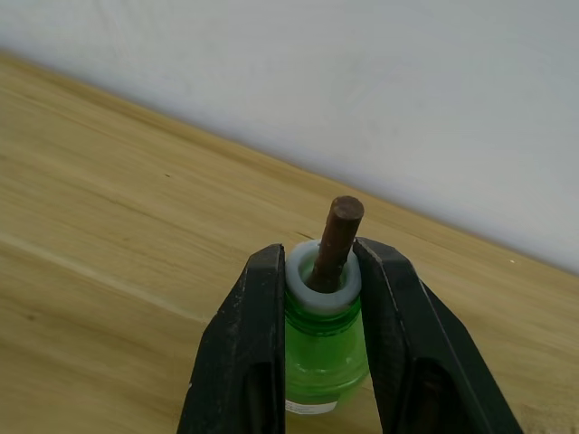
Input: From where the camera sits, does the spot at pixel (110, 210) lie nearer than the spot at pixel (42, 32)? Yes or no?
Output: Yes
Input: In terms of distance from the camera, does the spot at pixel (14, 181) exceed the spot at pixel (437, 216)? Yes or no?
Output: No
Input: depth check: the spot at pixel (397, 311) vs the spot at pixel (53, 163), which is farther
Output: The spot at pixel (53, 163)
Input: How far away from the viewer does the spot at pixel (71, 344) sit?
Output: 12.1 cm
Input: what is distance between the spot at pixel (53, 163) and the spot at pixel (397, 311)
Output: 16.9 cm
